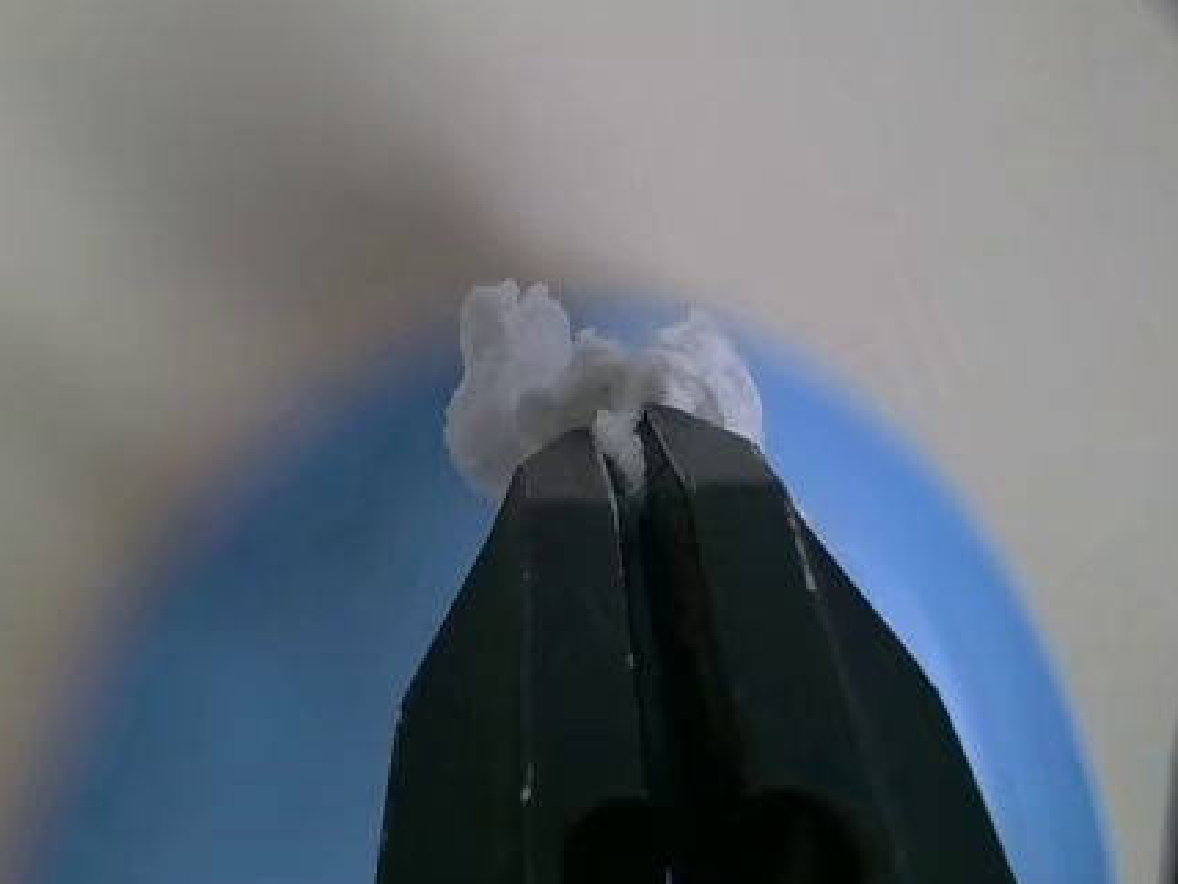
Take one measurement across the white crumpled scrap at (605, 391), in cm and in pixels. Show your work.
Real span: about 3.1 cm
Edges: (455, 391), (758, 391)
Apparent span = 758 - 455 = 303 px
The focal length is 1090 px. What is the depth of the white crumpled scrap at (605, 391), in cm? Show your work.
Depth = focal length * real span / apparent span = 1090 * 3.1 / 303 = 11.2 cm
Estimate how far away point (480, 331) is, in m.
0.12
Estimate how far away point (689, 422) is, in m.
0.09
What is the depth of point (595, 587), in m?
0.07
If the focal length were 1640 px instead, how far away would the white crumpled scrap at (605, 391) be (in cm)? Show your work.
Depth = focal length * real span / apparent span = 1640 * 3.1 / 303 = 16.8 cm
